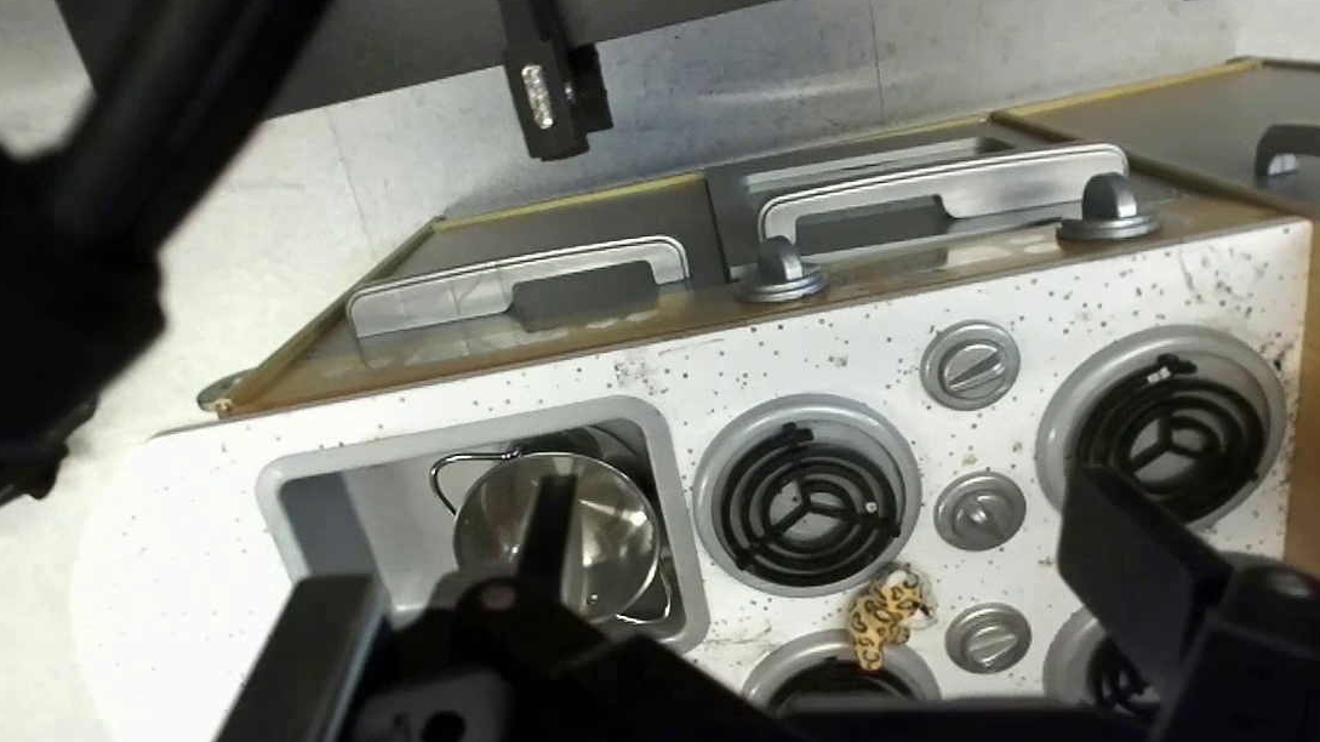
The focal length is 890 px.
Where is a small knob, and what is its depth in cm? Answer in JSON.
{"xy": [984, 637], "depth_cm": 54.8}
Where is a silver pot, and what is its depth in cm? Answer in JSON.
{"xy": [623, 570], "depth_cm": 12.8}
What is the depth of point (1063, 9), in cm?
91.5
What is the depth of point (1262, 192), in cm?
47.3
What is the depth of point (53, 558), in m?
1.20
